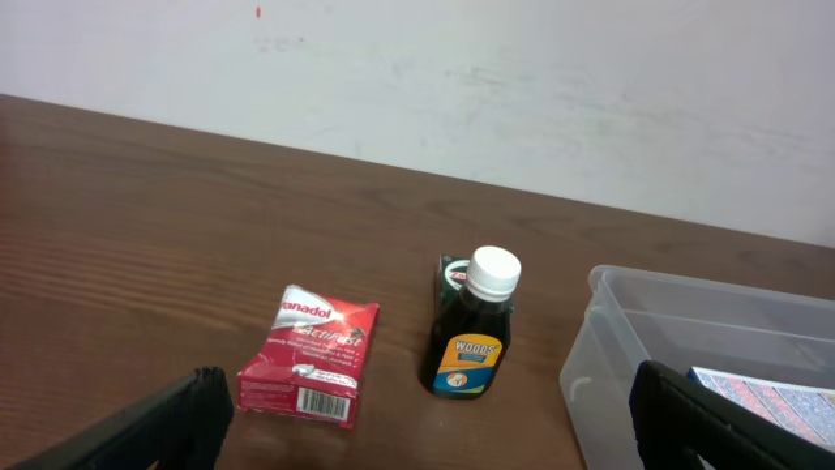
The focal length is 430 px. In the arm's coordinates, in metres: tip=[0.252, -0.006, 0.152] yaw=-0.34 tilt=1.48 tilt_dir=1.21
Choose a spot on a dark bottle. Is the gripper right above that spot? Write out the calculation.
Dark bottle: pixel (471, 328)
Going straight down, the gripper lands: below the image
Offset right in the image ~ 0.053 m
Offset up in the image ~ 0.128 m
Image right, in the arm's axes = (cos(yaw), sin(yaw)) = (cos(-0.34), sin(-0.34)) = (0.943, -0.333)
Image up, in the arm's axes = (-sin(yaw), cos(yaw)) = (0.333, 0.943)
Move = offset right * image right + offset up * image up = 0.053 * (0.943, -0.333) + 0.128 * (0.333, 0.943) = (0.093, 0.103) m
Goal = tip + move = (0.252, -0.006) + (0.093, 0.103) = (0.345, 0.097) m
Distance to move = sqrt(0.093**2 + 0.103**2) = 0.139 m
Lined up (within 0.02 m)? 0.139 >= 0.02, so no
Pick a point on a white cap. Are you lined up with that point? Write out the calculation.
White cap: pixel (493, 269)
Going straight down, the gripper lands: below the image
Offset right in the image ~ 0.056 m
Offset up in the image ~ 0.135 m
Image right, in the arm's axes = (cos(yaw), sin(yaw)) = (cos(-0.34), sin(-0.34)) = (0.943, -0.333)
Image up, in the arm's axes = (-sin(yaw), cos(yaw)) = (0.333, 0.943)
Move = offset right * image right + offset up * image up = 0.056 * (0.943, -0.333) + 0.135 * (0.333, 0.943) = (0.098, 0.109) m
Goal = tip + move = (0.252, -0.006) + (0.098, 0.109) = (0.350, 0.103) m
Distance to move = sqrt(0.098**2 + 0.109**2) = 0.147 m
Lined up (within 0.02 m)? 0.147 >= 0.02, so no
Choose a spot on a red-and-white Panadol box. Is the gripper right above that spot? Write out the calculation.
Red-and-white Panadol box: pixel (300, 377)
Going straight down, the gripper lands: below the image
Offset right in the image ~ -0.042 m
Offset up in the image ~ 0.103 m
Image right, in the arm's axes = (cos(yaw), sin(yaw)) = (cos(-0.34), sin(-0.34)) = (0.943, -0.333)
Image up, in the arm's axes = (-sin(yaw), cos(yaw)) = (0.333, 0.943)
Move = offset right * image right + offset up * image up = -0.042 * (0.943, -0.333) + 0.103 * (0.333, 0.943) = (-0.005, 0.111) m
Goal = tip + move = (0.252, -0.006) + (-0.005, 0.111) = (0.247, 0.105) m
Distance to move = sqrt((-0.005)**2 + 0.111**2) = 0.111 m
Lined up (within 0.02 m)? 0.111 >= 0.02, so no
